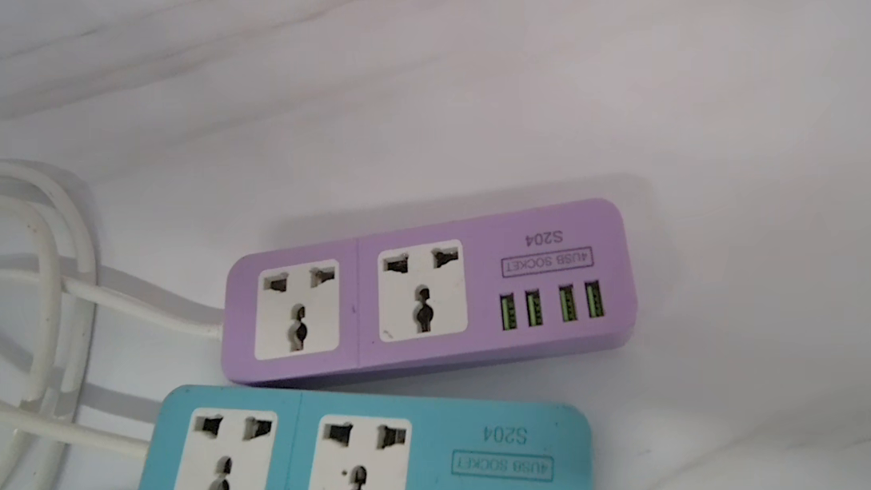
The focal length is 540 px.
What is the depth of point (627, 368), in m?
0.21
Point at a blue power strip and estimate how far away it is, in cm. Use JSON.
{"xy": [276, 469], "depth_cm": 18.6}
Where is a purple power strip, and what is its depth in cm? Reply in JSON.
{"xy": [500, 286], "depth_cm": 19.6}
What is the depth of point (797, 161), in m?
0.23
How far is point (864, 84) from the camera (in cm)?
23.4
